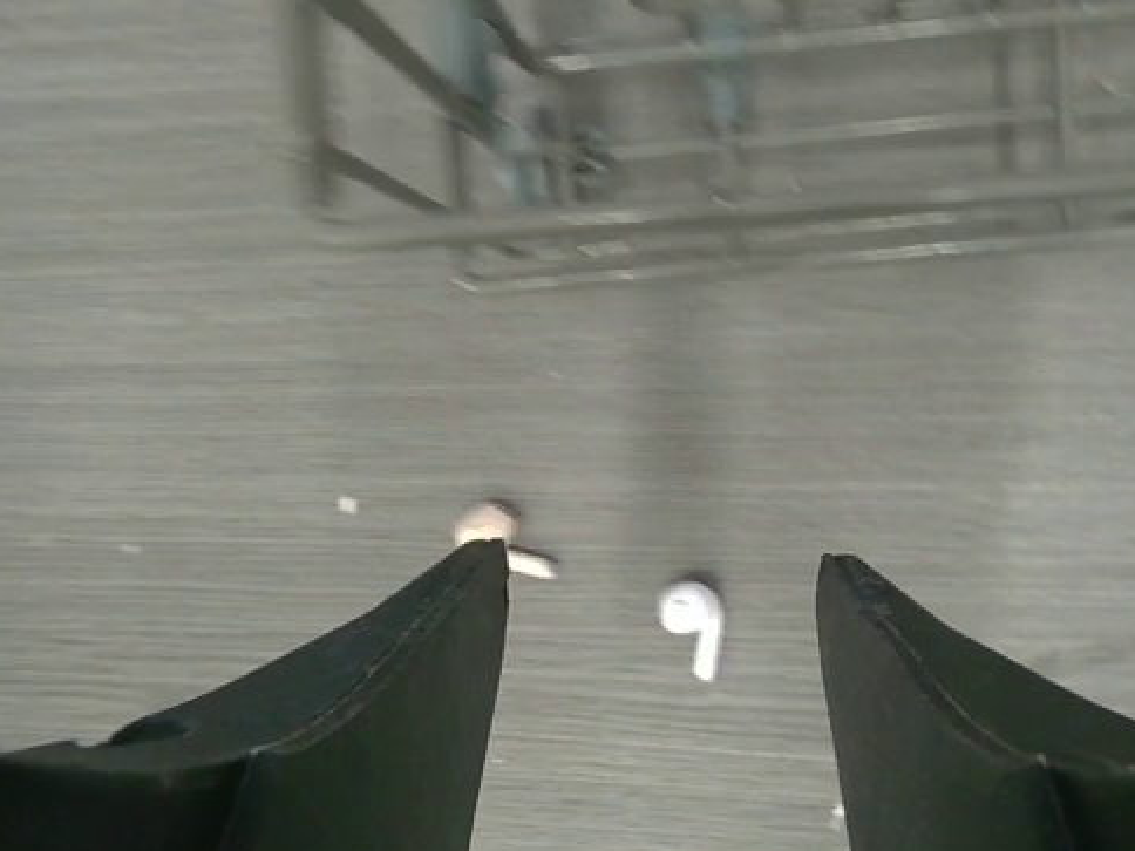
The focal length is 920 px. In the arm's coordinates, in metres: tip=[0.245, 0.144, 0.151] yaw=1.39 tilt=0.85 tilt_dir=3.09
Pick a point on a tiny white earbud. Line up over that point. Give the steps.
Tiny white earbud: at (688, 603)
Where the gripper would land: (730, 512)
Gap right in the picture: about -0.012 m
Gap up in the picture: about -0.027 m
Picture right, in the arm's axes = (cos(yaw), sin(yaw)) = (cos(1.39), sin(1.39)) = (0.180, 0.984)
Picture up, in the arm's axes = (-sin(yaw), cos(yaw)) = (-0.984, 0.180)
Move = gap right * picture right + gap up * picture up = -0.012 * (0.180, 0.984) + (-0.027) * (-0.984, 0.180) = (0.024, -0.017) m
Target = tip + move = (0.245, 0.144) + (0.024, -0.017) = (0.269, 0.127) m
Length of the move = sqrt(0.024^2 + (-0.017)^2) = 0.029 m
Lined up before the move (within 0.02 m)? 0.029 >= 0.02, so no
